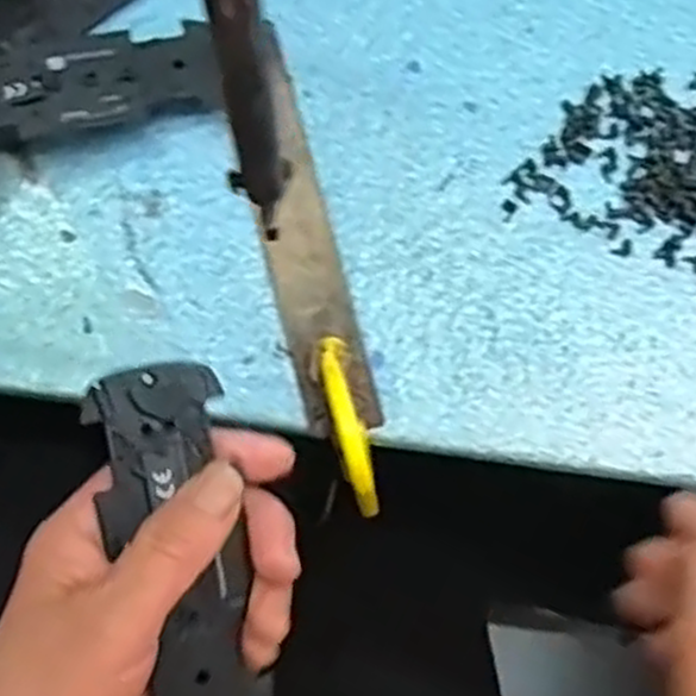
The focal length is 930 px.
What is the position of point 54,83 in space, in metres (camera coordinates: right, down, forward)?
(-0.121, -0.109, 0.391)

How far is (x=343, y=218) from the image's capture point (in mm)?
390

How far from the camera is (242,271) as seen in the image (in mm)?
384

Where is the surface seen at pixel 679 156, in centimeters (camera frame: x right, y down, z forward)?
(14.1, -8.1, 39.5)

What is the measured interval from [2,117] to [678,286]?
0.284 meters

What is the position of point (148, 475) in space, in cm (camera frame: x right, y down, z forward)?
(-6.5, 4.2, 30.5)

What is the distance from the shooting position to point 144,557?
28.3 centimetres

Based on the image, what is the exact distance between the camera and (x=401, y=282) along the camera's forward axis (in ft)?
1.250

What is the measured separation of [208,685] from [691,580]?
0.532 ft

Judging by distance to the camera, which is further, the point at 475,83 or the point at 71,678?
the point at 475,83

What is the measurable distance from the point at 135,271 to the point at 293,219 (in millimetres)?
68

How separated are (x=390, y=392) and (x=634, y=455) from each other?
97mm

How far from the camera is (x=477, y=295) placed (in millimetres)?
379

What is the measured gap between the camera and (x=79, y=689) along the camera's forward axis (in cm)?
27.1

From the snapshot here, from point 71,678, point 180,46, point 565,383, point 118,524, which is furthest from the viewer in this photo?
point 180,46

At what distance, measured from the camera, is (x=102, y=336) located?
1.237 feet

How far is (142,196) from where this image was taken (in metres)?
0.396

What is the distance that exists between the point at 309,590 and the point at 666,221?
0.285m

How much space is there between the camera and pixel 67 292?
38.0 centimetres

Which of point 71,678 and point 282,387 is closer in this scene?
point 71,678

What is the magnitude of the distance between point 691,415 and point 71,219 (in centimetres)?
26.3

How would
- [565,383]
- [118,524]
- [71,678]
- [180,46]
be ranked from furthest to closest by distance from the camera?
[180,46] > [565,383] > [118,524] > [71,678]

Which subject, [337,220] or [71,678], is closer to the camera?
[71,678]
